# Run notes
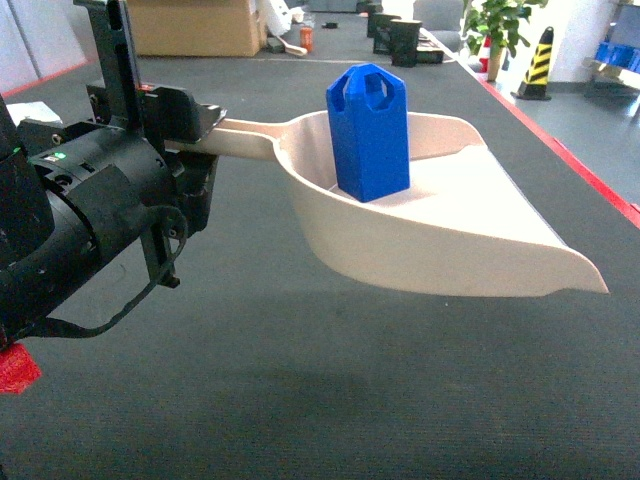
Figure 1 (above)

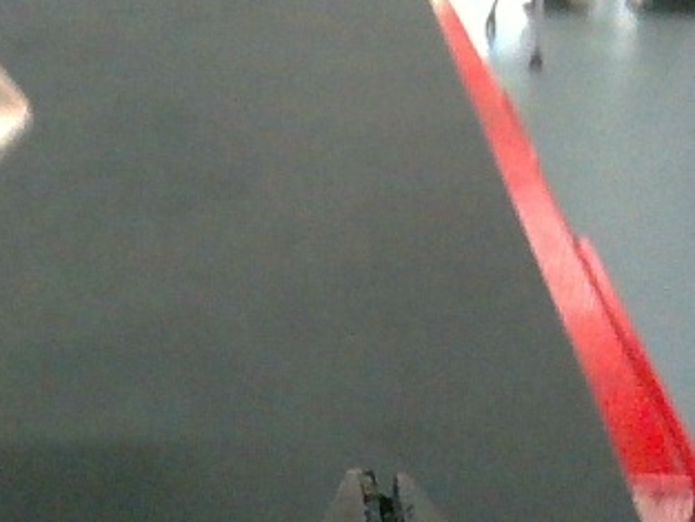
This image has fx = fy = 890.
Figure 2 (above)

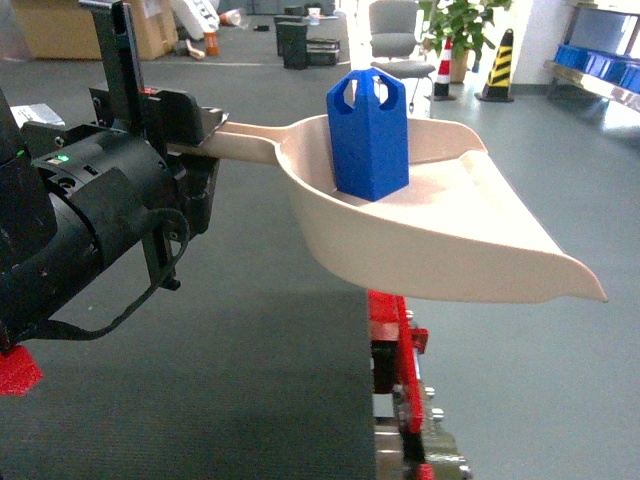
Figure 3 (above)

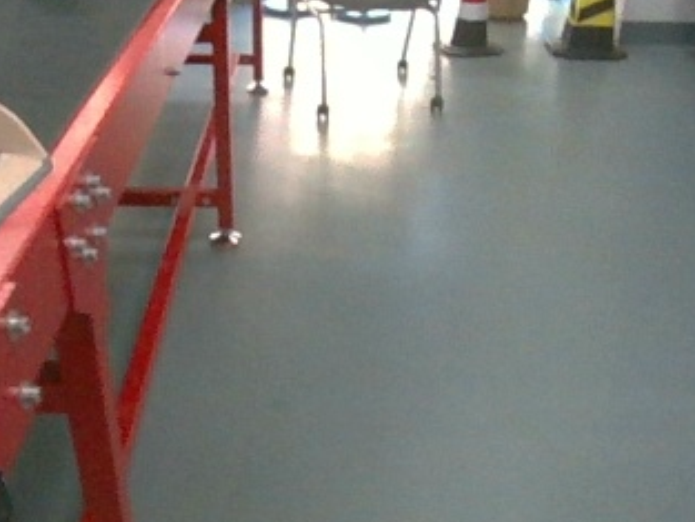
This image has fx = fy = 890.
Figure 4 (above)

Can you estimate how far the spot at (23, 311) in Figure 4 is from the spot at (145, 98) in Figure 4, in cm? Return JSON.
{"result_cm": 50.7}
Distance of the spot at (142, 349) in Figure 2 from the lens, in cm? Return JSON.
{"result_cm": 46.8}
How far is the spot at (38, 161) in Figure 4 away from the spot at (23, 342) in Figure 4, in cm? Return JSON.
{"result_cm": 23.7}
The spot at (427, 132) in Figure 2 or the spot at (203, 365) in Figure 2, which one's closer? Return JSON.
{"result": "spot at (203, 365) in Figure 2"}
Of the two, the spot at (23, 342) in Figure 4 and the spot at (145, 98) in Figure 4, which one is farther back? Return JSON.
{"result": "spot at (145, 98) in Figure 4"}
